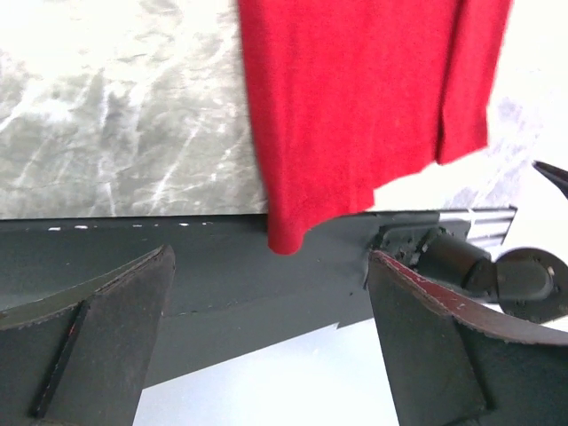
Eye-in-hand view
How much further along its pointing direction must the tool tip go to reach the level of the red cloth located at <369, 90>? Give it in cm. Estimated 14.3 cm.
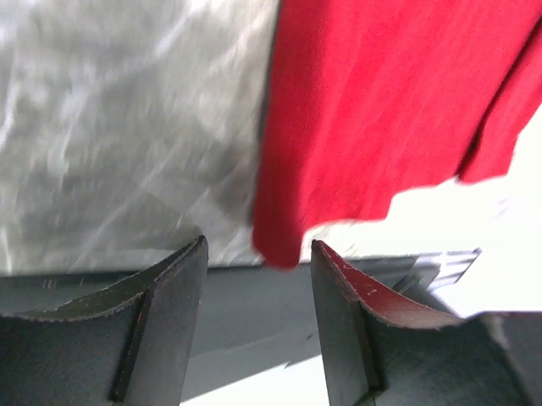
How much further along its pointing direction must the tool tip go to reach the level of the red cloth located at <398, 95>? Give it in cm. Estimated 6.7 cm.
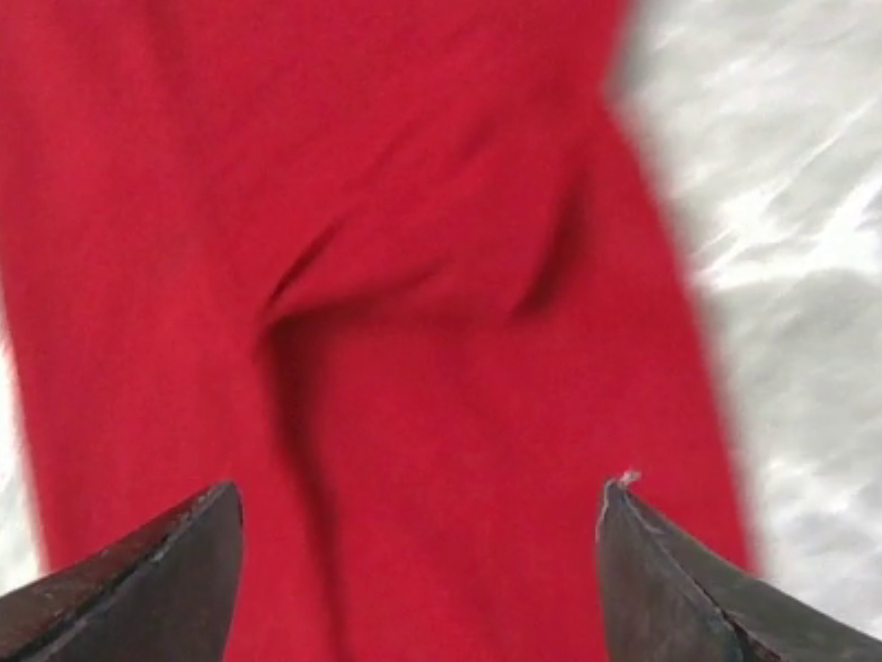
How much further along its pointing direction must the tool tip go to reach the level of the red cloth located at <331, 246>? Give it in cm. Estimated 15.0 cm.
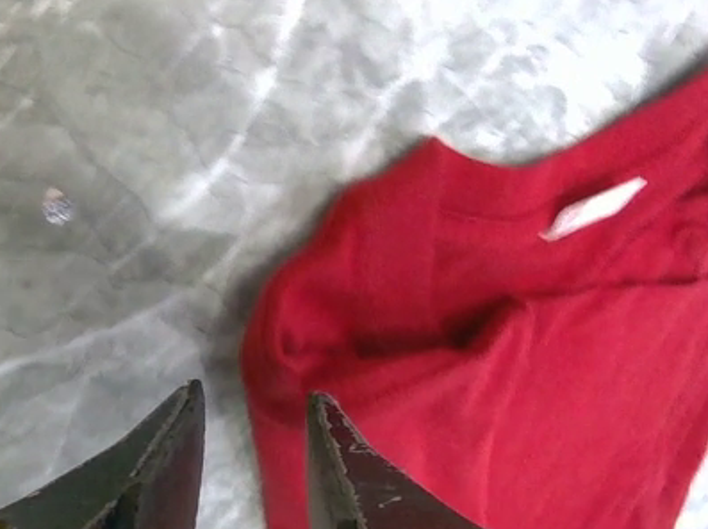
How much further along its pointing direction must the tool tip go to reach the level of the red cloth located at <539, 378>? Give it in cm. Estimated 6.3 cm.
